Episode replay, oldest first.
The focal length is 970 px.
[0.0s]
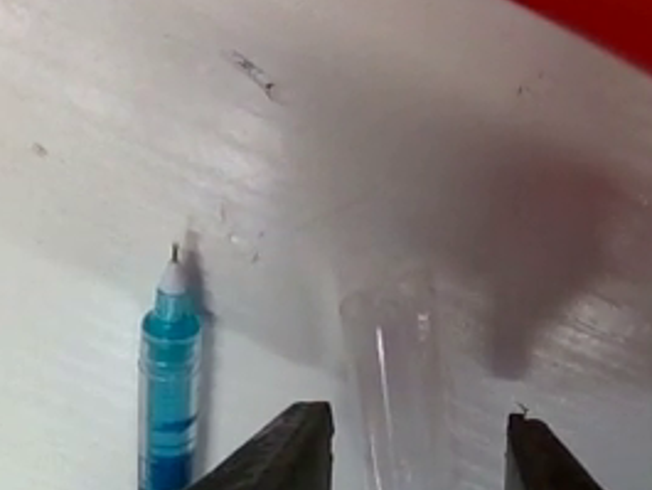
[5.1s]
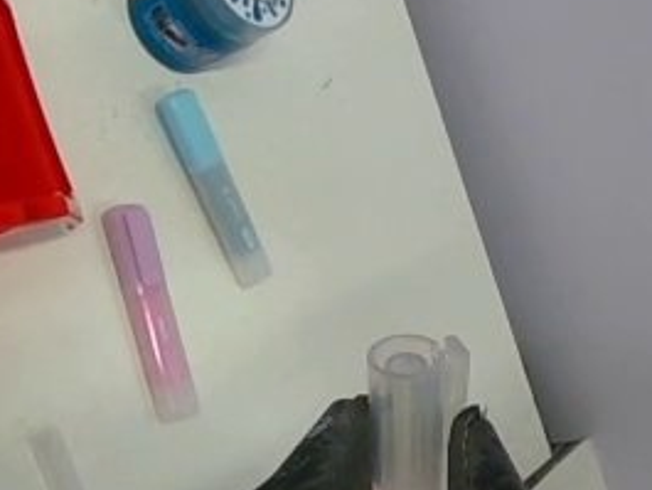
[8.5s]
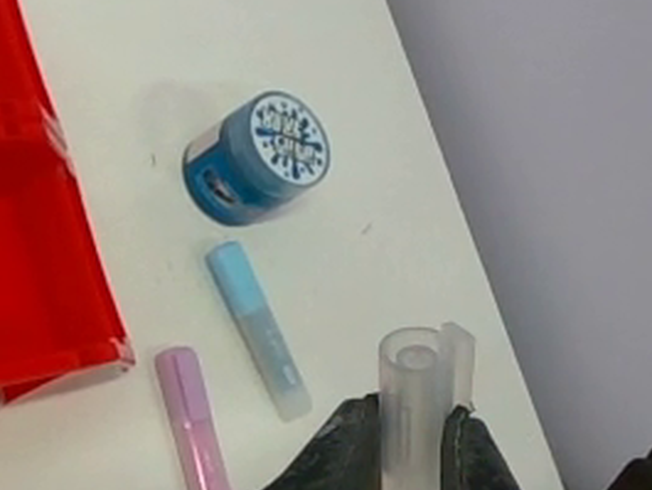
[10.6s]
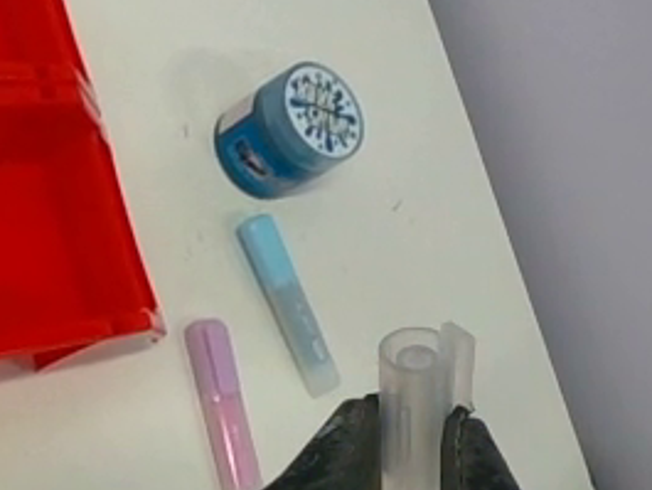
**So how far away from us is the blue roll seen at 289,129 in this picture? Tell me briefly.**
Roughly 57.8 centimeters.

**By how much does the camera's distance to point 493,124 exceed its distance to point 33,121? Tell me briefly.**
Close to 36.7 centimeters.

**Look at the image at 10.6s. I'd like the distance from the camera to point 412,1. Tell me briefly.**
81.4 centimeters, roughly.

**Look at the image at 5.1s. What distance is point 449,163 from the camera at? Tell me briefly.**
About 76.9 centimeters from the camera.

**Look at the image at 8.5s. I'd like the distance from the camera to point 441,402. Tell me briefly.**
14.3 centimeters from the camera.

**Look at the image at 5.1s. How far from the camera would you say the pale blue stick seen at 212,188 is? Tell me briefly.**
Close to 57.4 centimeters.

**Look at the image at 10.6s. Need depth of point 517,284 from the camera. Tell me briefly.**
Depth: 78.9 centimeters.

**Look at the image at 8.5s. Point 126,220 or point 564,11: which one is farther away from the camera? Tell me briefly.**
Point 564,11.

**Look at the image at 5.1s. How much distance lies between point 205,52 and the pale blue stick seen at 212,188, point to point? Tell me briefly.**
7.7 centimeters or so.

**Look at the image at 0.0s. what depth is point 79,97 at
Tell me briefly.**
It's roughly 14.2 centimeters from the lens.

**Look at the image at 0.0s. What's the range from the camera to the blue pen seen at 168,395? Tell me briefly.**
That's 15.7 centimeters.

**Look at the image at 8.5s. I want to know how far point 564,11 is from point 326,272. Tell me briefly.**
roughly 29.8 centimeters

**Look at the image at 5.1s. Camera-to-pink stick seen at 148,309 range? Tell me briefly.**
That's 52.4 centimeters.

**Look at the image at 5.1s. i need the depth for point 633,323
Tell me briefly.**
Its depth is about 75.8 centimeters.

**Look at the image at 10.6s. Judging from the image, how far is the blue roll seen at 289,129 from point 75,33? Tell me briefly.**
Just about 13.3 centimeters.

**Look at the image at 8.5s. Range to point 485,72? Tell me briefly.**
The depth is 83.7 centimeters.

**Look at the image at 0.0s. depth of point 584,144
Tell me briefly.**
Roughly 13.6 centimeters from the viewpoint.

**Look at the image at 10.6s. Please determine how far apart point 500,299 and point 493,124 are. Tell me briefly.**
Roughly 17.0 centimeters in a straight line.

